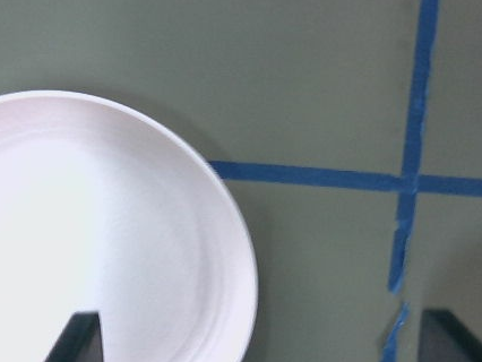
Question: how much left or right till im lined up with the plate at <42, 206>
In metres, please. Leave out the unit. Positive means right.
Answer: -0.110

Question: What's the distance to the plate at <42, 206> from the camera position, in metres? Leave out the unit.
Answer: 0.284

